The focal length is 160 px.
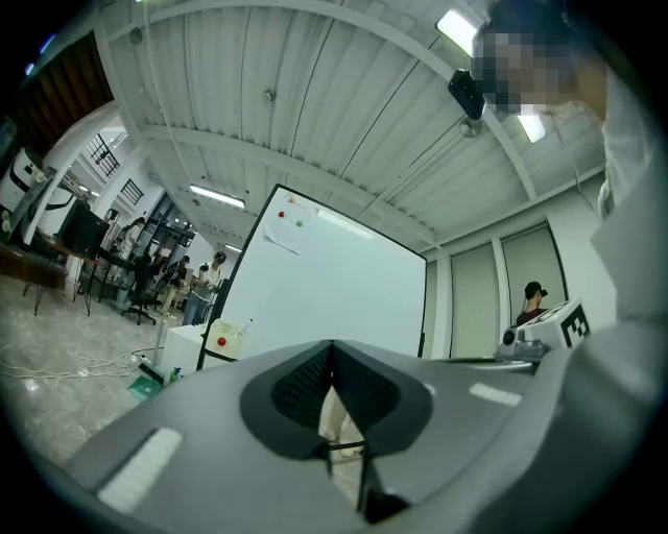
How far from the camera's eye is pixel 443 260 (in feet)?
7.542

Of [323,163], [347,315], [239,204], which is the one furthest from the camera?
[239,204]

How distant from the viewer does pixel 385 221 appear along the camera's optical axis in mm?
2400

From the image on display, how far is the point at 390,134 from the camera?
3.967 ft

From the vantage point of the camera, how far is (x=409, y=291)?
0.946 m

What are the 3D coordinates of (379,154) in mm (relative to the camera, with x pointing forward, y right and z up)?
(1454, 493, 1205)

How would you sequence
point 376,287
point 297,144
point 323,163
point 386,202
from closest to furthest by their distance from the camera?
point 376,287, point 297,144, point 323,163, point 386,202

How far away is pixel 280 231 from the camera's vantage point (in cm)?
70.3

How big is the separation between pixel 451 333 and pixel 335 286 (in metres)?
2.266

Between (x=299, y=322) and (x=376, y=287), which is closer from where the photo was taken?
(x=299, y=322)

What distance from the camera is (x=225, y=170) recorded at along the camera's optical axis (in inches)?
79.01

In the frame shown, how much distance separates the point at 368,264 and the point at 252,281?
59.5cm

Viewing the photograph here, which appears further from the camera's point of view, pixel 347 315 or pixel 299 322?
pixel 347 315

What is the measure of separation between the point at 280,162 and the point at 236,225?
282.2cm

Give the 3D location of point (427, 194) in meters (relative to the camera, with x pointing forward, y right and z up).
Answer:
(1.748, 1.205, 0.927)

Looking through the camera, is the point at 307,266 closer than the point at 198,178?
Yes

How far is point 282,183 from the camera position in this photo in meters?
2.151

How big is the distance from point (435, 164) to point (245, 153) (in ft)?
7.168

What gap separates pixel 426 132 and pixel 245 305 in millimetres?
1935

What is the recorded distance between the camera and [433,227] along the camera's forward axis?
2.281 m

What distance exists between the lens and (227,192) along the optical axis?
2514 millimetres

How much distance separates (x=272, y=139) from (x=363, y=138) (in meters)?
1.045

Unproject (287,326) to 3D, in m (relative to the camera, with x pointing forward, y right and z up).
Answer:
(0.624, -0.193, -0.255)
